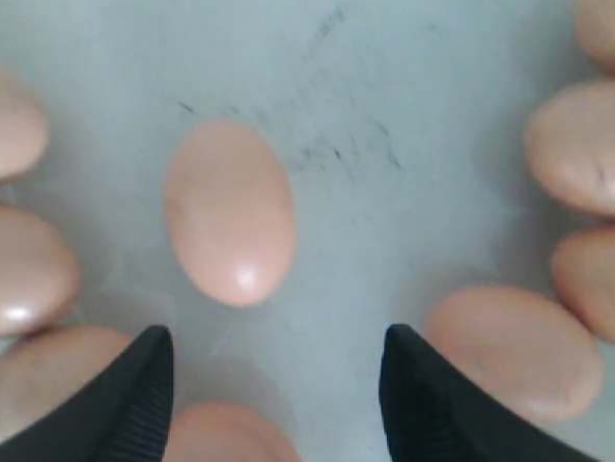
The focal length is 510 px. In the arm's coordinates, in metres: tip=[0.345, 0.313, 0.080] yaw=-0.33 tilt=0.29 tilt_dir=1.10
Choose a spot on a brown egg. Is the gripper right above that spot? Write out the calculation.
Brown egg: at (15, 268)
Spot straight below the gripper: (267, 289)
Gap right in the picture ≈ -0.079 m
Gap up in the picture ≈ 0.014 m
Picture right, in the arm's axes = (cos(yaw), sin(yaw)) = (cos(-0.33), sin(-0.33)) = (0.946, -0.324)
Picture up, in the arm's axes = (-sin(yaw), cos(yaw)) = (0.324, 0.946)
Move = gap right × picture right + gap up × picture up = -0.079 × (0.946, -0.324) + 0.014 × (0.324, 0.946) = (-0.070, 0.039) m
New position = tip + move = (0.345, 0.313) + (-0.070, 0.039) = (0.275, 0.352) m
Distance to move = √((-0.070)² + 0.039²) = 0.080 m
Lined up (within 0.02 m)? 0.080 ≥ 0.02, so no
